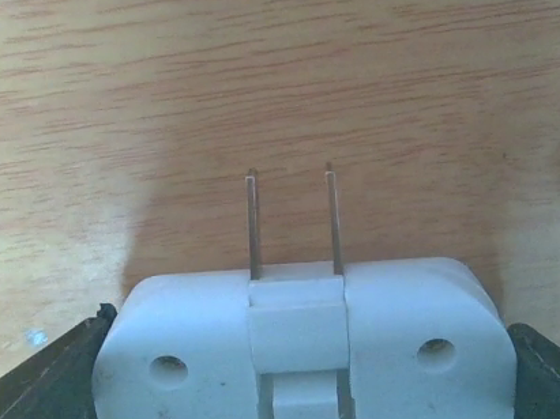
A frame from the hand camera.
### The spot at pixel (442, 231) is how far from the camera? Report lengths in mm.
95 mm

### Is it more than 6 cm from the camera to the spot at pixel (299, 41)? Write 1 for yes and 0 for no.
1

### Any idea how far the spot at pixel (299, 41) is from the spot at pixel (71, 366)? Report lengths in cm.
5.9 cm

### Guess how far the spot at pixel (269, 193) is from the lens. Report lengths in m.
0.095 m

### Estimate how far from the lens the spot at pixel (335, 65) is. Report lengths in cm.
8.6 cm

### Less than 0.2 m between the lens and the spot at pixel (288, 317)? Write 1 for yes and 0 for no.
1

